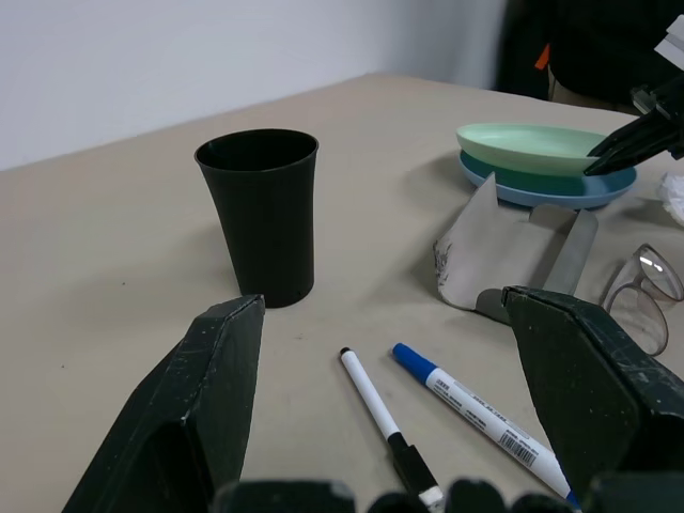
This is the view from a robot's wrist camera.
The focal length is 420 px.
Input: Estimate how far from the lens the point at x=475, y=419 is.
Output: Roughly 222mm from the viewpoint.
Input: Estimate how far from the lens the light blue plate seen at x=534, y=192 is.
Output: Roughly 414mm from the viewpoint.
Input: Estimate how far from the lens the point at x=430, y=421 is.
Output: Roughly 231mm from the viewpoint.
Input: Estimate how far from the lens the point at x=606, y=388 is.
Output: Roughly 66mm from the viewpoint.
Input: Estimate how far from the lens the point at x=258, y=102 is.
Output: Roughly 807mm from the viewpoint.
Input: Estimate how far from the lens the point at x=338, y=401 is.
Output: Roughly 243mm from the viewpoint.
